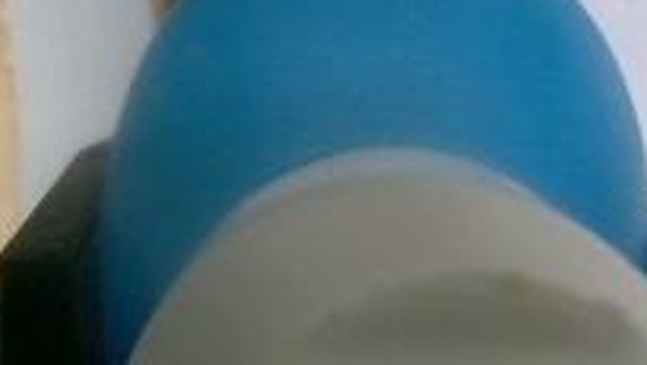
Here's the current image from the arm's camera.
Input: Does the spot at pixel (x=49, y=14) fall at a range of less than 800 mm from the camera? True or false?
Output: True.
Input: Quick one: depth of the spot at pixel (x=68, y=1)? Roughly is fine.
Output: 376 mm.
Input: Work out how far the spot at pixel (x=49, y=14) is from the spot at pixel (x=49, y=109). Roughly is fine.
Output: 55 mm.
